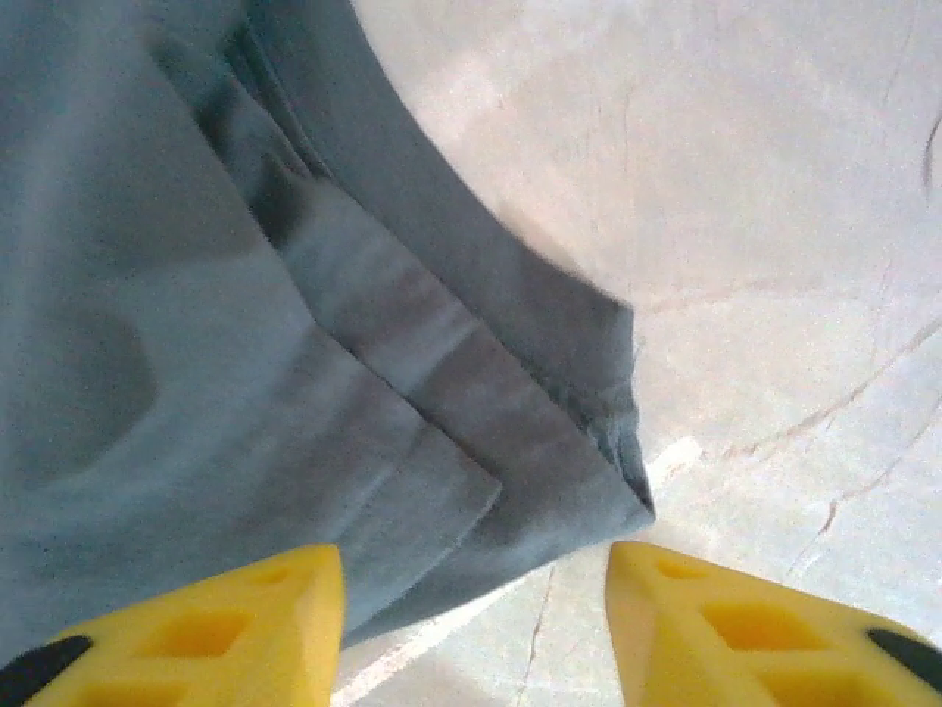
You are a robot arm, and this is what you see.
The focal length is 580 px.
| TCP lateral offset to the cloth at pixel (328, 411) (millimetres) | left: 31 |
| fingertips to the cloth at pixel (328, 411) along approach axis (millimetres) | 38 |
